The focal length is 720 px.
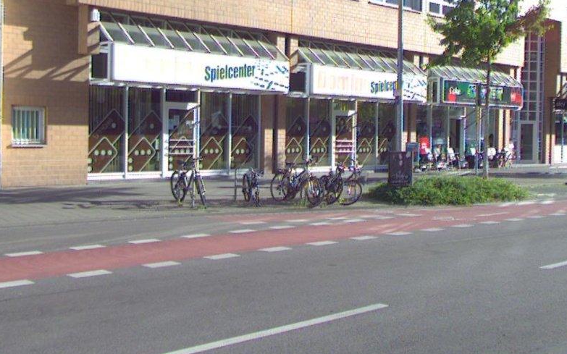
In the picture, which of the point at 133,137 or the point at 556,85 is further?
the point at 556,85

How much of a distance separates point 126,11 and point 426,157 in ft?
51.5

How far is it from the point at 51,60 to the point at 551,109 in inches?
1120

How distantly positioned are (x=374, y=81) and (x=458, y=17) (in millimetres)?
5620

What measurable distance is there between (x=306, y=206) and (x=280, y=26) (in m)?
8.86

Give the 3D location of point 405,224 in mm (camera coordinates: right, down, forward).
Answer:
(2197, 812, 13427)

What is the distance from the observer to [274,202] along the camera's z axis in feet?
55.5

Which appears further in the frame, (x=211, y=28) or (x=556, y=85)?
(x=556, y=85)

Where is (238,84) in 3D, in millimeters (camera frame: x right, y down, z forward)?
(-1383, -2722, 21674)

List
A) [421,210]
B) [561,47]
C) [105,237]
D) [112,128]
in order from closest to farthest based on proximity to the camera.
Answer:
[105,237] → [421,210] → [112,128] → [561,47]

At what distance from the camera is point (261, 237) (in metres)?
11.1

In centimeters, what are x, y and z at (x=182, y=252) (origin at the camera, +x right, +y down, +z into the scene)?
(-136, 97, 966)

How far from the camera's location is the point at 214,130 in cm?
2290

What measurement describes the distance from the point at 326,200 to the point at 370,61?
34.7 ft

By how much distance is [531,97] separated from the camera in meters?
38.2

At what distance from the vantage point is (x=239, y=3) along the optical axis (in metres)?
22.1

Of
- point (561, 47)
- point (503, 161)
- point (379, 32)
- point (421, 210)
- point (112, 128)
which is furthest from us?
point (561, 47)

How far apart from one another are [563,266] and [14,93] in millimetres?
13841

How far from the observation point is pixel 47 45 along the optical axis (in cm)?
1839

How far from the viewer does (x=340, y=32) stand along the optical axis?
25549 millimetres

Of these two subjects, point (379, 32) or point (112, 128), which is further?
point (379, 32)

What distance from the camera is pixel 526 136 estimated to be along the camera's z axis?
1570 inches

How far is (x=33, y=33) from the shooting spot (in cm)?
1807
